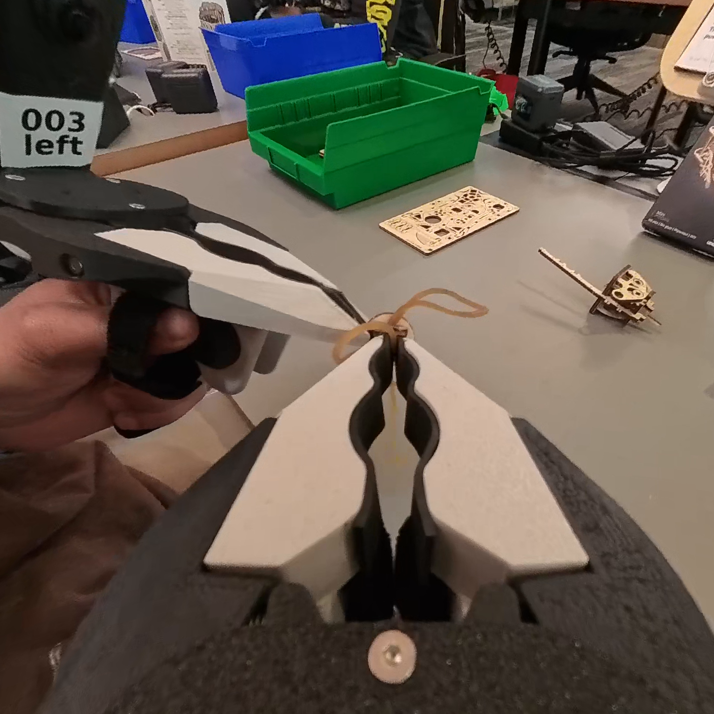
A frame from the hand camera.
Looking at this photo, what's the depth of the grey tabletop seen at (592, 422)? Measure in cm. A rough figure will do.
28 cm
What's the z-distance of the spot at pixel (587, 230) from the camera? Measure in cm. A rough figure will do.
47 cm
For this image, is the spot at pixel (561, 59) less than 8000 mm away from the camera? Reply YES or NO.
YES
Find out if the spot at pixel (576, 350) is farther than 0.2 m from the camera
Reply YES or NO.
YES
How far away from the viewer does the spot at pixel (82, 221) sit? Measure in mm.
163 mm
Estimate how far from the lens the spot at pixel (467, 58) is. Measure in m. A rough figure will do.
3.79 m
